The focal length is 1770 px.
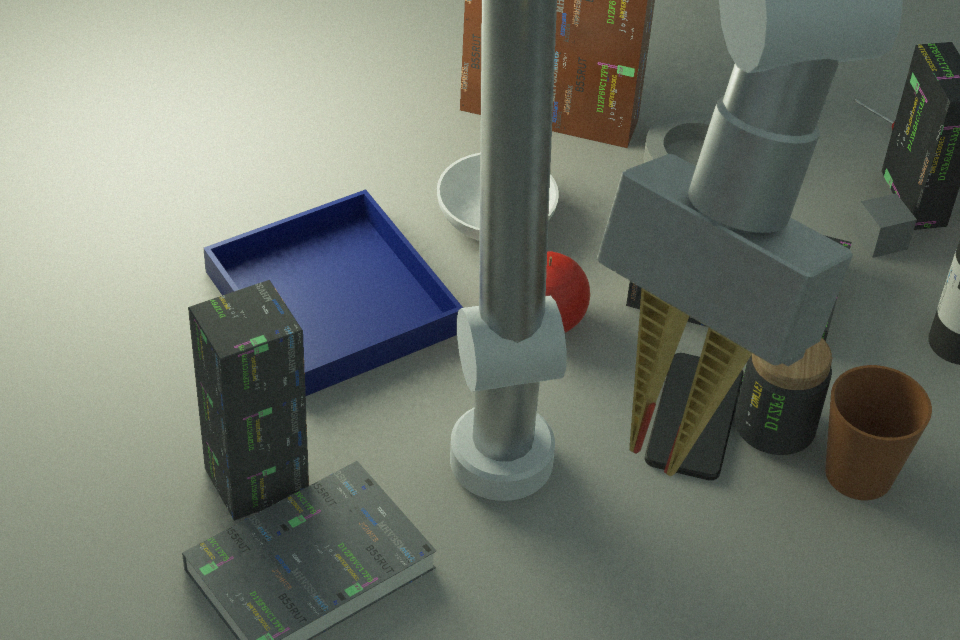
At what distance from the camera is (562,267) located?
169.4cm

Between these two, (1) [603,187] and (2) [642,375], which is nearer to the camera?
(2) [642,375]

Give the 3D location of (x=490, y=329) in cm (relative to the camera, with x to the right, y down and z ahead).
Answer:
(0.9, 0.8, 147.0)

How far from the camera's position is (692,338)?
174.1 cm

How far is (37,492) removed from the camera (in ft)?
5.157

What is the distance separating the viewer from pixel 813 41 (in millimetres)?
951

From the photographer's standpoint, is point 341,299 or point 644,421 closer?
point 644,421

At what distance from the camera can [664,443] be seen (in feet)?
5.359

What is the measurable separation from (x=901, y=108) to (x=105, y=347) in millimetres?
855

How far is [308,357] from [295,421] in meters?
0.194

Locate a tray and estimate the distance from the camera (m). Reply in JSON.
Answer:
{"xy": [342, 286], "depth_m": 1.766}

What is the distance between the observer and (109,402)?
1649 mm

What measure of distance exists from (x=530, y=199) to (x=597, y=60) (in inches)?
20.45

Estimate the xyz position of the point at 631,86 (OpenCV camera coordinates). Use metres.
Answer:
(0.161, -0.248, 1.879)

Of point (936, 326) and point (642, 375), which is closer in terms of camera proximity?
point (642, 375)

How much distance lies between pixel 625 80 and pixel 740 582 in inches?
23.34

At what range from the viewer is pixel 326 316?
68.32 inches

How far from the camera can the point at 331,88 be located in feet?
6.527
